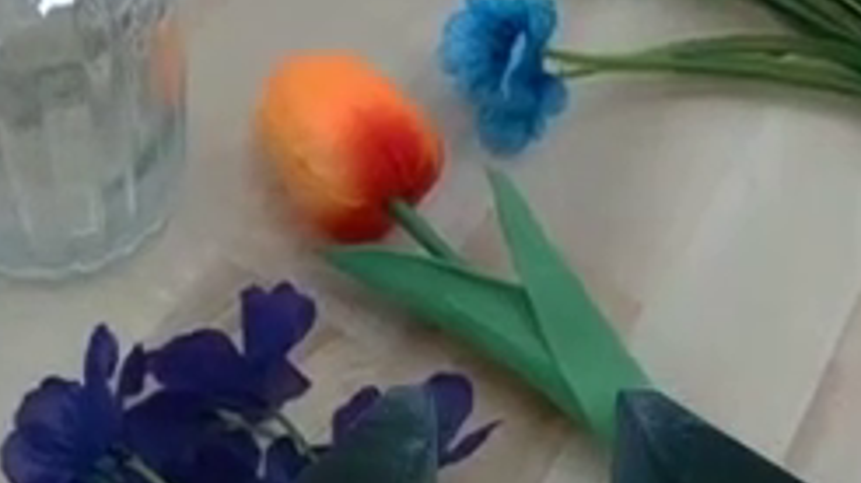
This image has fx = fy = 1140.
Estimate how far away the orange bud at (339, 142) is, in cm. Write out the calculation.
Actual size ≈ 3.9 cm
Edges: (272, 74), (395, 198)
Apparent size = √((395 − 272)² + (198 − 74)²) = 175 px
Distance from the camera = focal length × actual size / apparent size = 1140 × 3.9 / 175 = 25.4 cm
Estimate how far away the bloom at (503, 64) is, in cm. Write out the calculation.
Actual size ≈ 2.3 cm
Edges: (446, 72), (544, 59)
Apparent size = √((544 − 446)² + (72 − 59)²) = 99 px
Distance from the camera = focal length × actual size / apparent size = 1140 × 2.3 / 99 = 26.5 cm
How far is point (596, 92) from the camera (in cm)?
29.7
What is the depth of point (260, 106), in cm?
25.6
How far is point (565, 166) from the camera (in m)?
0.28
